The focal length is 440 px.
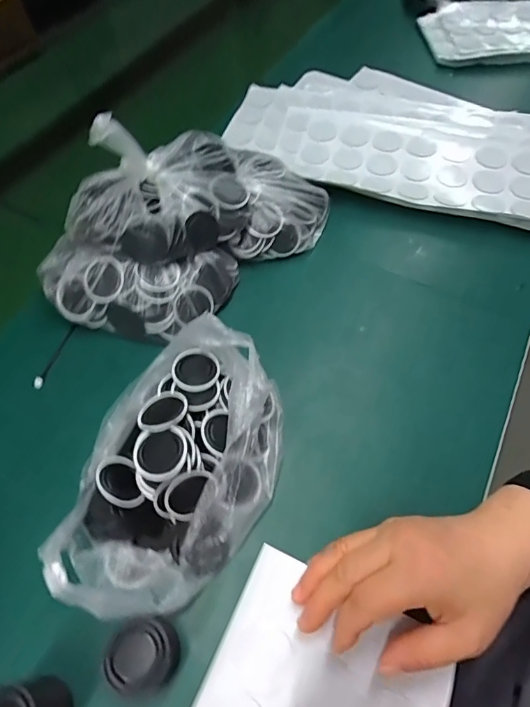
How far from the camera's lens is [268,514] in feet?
1.17

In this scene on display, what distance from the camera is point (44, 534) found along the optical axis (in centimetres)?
40.4

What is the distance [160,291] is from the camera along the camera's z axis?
15.46 inches

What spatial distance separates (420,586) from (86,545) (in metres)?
0.22

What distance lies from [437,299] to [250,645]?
13.43 inches

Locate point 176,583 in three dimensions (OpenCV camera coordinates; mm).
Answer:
(-59, 153, 294)

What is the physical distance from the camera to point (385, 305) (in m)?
0.45

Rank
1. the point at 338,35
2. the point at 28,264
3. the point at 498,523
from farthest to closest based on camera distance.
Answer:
the point at 338,35
the point at 28,264
the point at 498,523

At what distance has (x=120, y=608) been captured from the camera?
25.9 cm

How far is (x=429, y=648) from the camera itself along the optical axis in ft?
0.85

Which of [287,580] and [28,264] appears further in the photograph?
[28,264]

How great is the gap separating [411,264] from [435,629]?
1.081ft

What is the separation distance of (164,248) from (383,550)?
289 mm

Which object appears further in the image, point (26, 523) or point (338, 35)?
point (338, 35)

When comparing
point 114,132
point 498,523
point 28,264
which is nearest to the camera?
point 498,523

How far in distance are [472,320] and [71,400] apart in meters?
0.40

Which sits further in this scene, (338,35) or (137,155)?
(338,35)

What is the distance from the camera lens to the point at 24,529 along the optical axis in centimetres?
39.7

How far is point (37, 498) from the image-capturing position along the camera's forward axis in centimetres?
41.1

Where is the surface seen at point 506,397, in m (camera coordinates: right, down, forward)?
(0.227, 0.042, 0.416)

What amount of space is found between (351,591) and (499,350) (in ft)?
0.92

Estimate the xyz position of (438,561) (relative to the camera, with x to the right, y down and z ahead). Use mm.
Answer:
(102, 122, 260)

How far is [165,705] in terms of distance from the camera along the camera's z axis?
28.0cm
